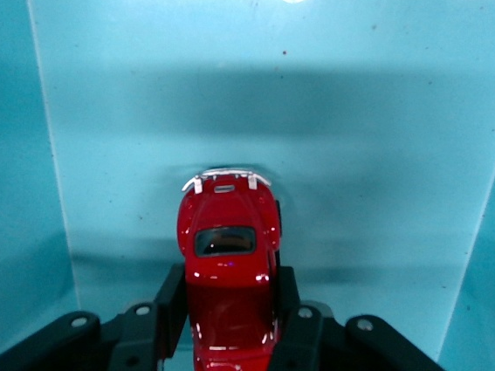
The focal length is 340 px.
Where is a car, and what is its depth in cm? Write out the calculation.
Location: (229, 217)
Opposite edges: (185, 269), (277, 269)
Apparent size = 277 - 185 = 92 px
Real size: about 3.6 cm
Depth = focal length * real size / apparent size = 340 * 3.6 / 92 = 13.3 cm
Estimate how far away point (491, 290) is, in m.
0.167
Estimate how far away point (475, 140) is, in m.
0.159
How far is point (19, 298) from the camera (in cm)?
14.4
